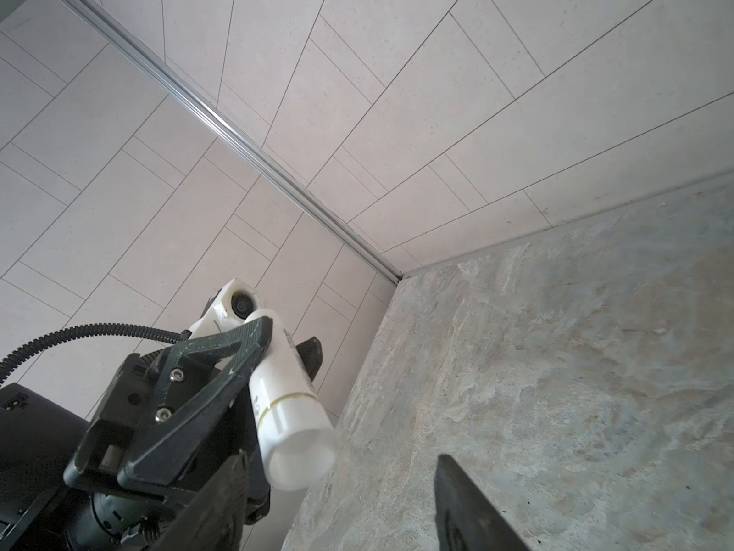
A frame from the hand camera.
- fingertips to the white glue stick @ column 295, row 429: 0.016 m
